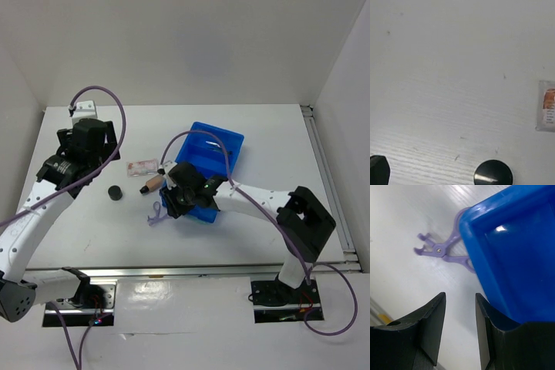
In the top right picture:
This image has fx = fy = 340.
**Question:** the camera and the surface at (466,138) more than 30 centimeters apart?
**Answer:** Yep

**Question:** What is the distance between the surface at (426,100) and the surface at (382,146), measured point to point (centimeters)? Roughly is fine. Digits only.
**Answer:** 8

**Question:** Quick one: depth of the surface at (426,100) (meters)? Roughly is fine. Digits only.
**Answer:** 0.45

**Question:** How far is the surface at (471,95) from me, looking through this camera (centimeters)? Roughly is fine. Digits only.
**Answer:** 44

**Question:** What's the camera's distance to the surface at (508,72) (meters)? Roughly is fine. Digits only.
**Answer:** 0.45

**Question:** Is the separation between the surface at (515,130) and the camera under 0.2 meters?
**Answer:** Nope

